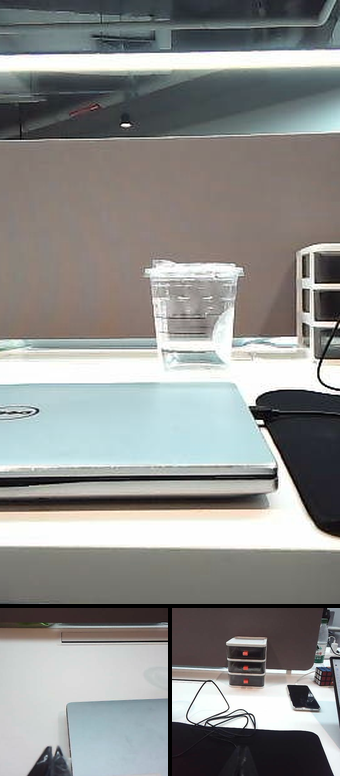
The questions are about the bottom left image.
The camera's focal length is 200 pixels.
The lateral offset of the laptop near x=141, y=737 from the gripper fingertips is 0.098 meters to the right.
In the gripper's forward direction, the gap from the tips to the laptop near x=141, y=737 measures 0.131 meters.
